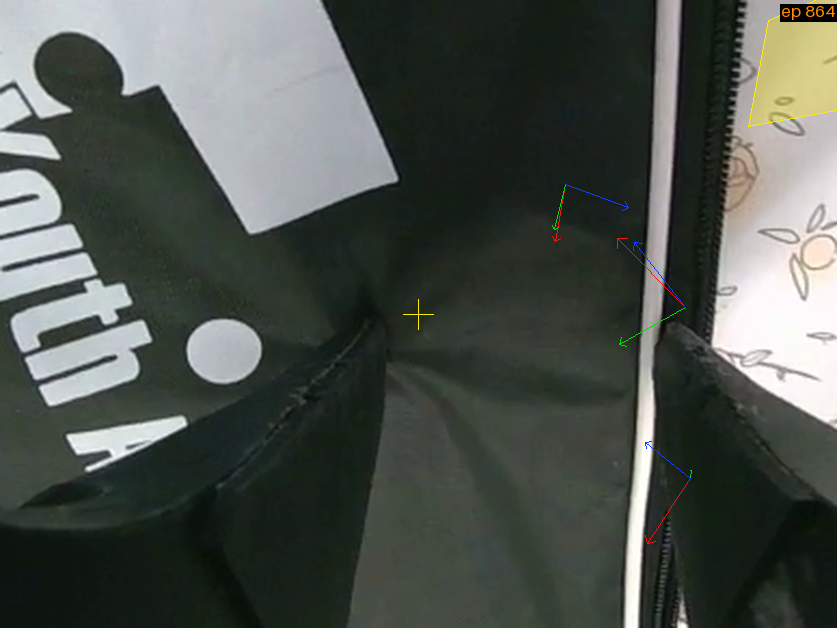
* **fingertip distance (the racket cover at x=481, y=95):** 1.8 in
